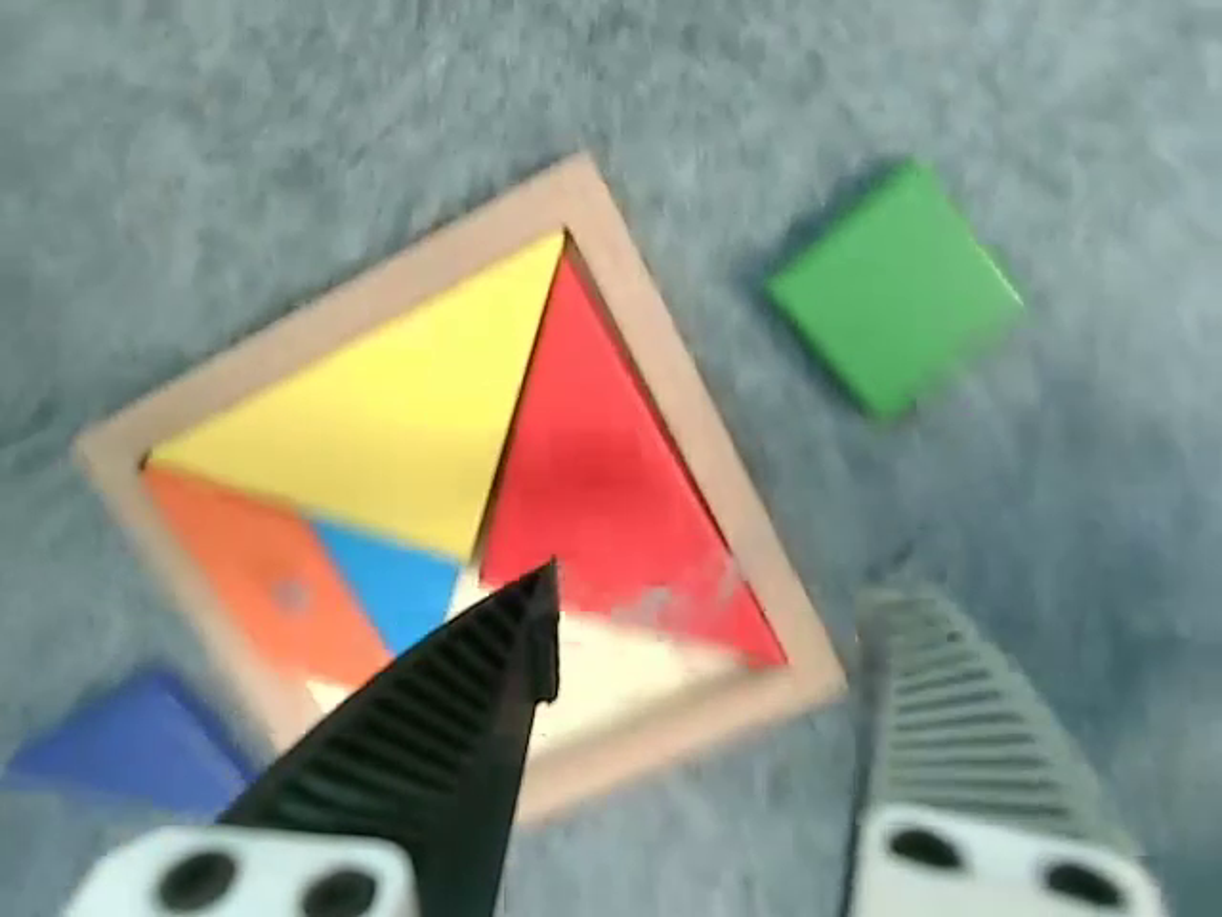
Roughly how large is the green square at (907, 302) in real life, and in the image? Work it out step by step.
Physical span ≈ 3.5 cm
Edge pixels: (840, 221), (956, 361)
Apparent span = √((956 - 840)² + (361 - 221)²) = 182 px
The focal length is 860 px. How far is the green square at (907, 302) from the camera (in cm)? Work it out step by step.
Distance from the camera = focal length × physical span / apparent span = 860 × 3.5 / 182 = 16.5 cm
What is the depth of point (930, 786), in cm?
7.7
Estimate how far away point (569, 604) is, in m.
0.183
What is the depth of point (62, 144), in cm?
17.2
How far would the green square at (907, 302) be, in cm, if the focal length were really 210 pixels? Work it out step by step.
Distance from the camera = focal length × physical span / apparent span = 210 × 3.5 / 182 = 4.0 cm
